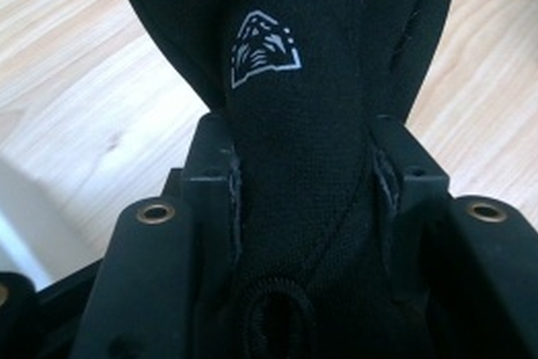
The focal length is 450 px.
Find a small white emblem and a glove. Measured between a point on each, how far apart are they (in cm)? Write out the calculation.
Small white emblem: at (265, 48), depth: about 9.6 cm
Glove: at (296, 29), depth: about 9.7 cm
Difference across the image: about 0.8 cm
Depth difference = 9.7 - 9.6 = 0.1 cm
Distance = sqrt(difference across the image^2 + depth difference^2) = sqrt(0.8^2 + 0.1^2) = 0.8 cm
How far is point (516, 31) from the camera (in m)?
0.377
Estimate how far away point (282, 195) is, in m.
0.089
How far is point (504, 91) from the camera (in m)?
0.355
